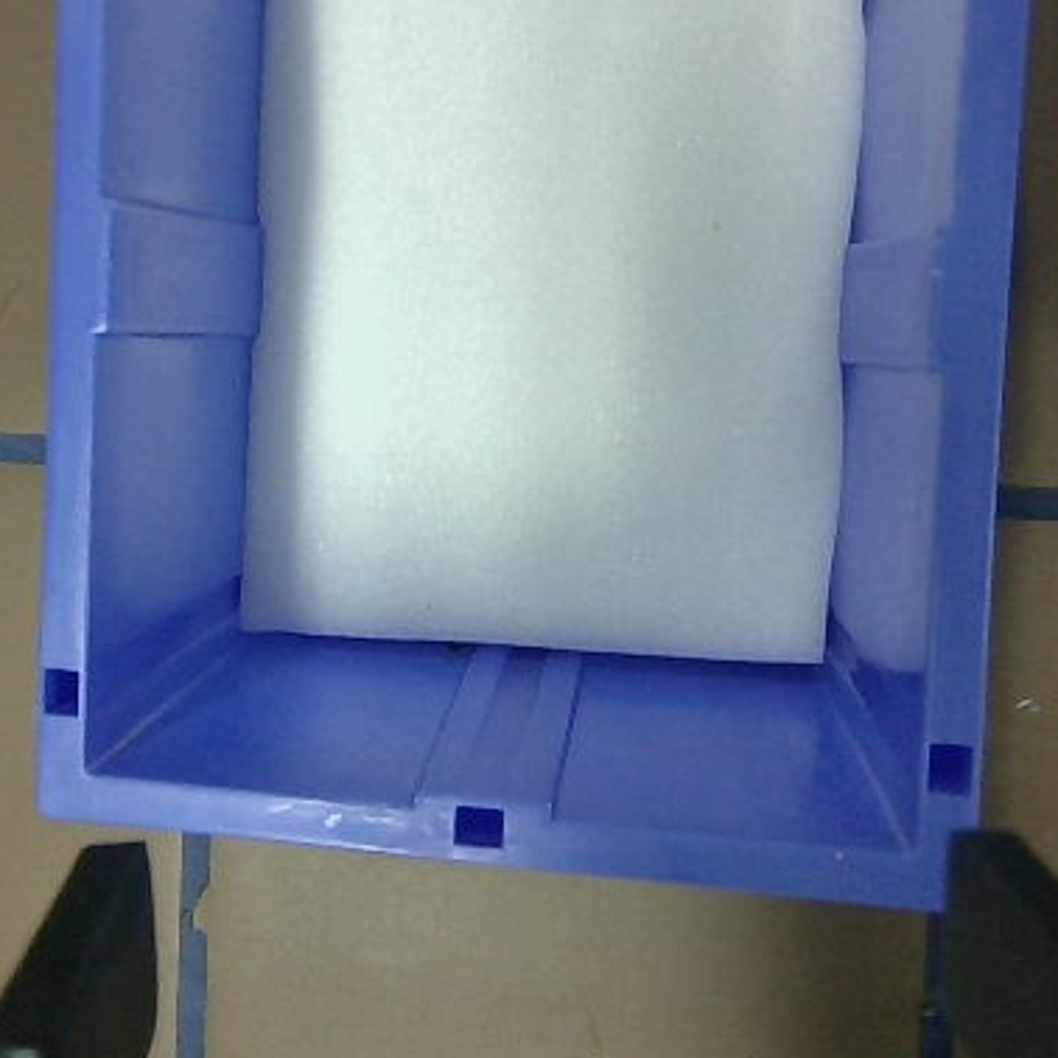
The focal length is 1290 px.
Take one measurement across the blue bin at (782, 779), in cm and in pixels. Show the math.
Physical size ≈ 19.9 cm
Opposite edges: (57, 276), (1002, 320)
Size in pixels = sqrt((1002 - 57)^2 + (320 - 276)^2) = 946 px
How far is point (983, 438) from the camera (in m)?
0.259
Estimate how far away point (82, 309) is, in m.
0.287
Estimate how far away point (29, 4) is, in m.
0.429
